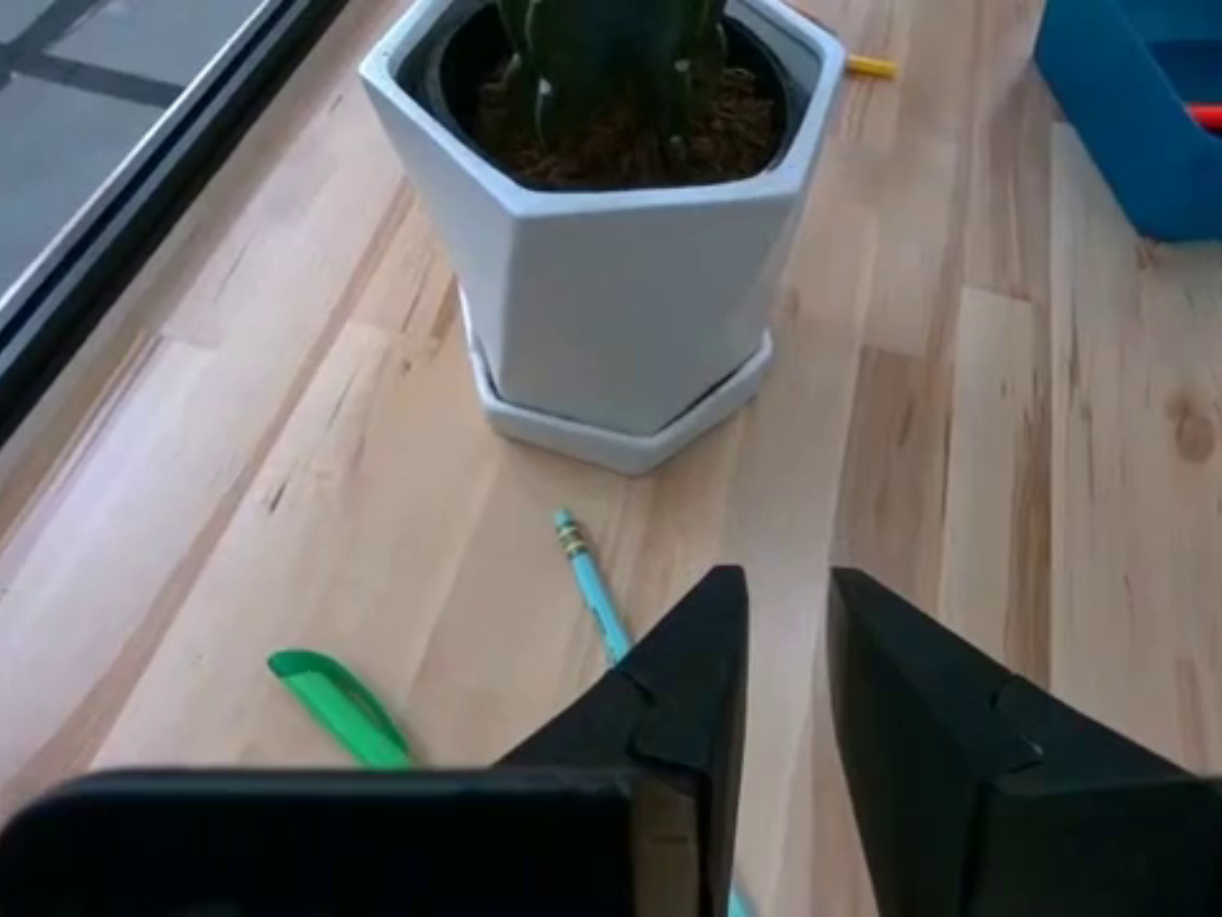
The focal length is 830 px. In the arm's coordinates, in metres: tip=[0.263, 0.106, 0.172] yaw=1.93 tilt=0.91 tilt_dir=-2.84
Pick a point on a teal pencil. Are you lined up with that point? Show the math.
Teal pencil: pixel (574, 543)
Spot straight below the gripper: (715, 830)
Gap right in the image ≈ -0.054 m
Gap up in the image ≈ 0.097 m
Image right, in the arm's axes = (cos(yaw), sin(yaw)) = (cos(1.93), sin(1.93)) = (-0.352, 0.936)
Image up, in the arm's axes = (-sin(yaw), cos(yaw)) = (-0.936, -0.352)
Move = gap right · image right + gap up · image up = -0.054 · (-0.352, 0.936) + 0.097 · (-0.936, -0.352) = (-0.072, -0.085) m
Goal = tip + move = (0.263, 0.106) + (-0.072, -0.085) = (0.191, 0.021) m
Length of the move = √((-0.072)² + (-0.085)²) = 0.111 m
Lined up (within 0.02 m)? 0.111 ≥ 0.02, so no
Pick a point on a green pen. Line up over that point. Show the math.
Green pen: pixel (319, 678)
Spot straight below the gripper: (715, 830)
Gap right in the image ≈ -0.133 m
Gap up in the image ≈ 0.041 m
Image right, in the arm's axes = (cos(yaw), sin(yaw)) = (cos(1.93), sin(1.93)) = (-0.352, 0.936)
Image up, in the arm's axes = (-sin(yaw), cos(yaw)) = (-0.936, -0.352)
Move = gap right · image right + gap up · image up = -0.133 · (-0.352, 0.936) + 0.041 · (-0.936, -0.352) = (0.008, -0.139) m
Goal = tip + move = (0.263, 0.106) + (0.008, -0.139) = (0.271, -0.033) m
Length of the move = √(0.008² + (-0.139)²) = 0.139 m
Already lined up (within 0.02 m)? 0.139 ≥ 0.02, so no
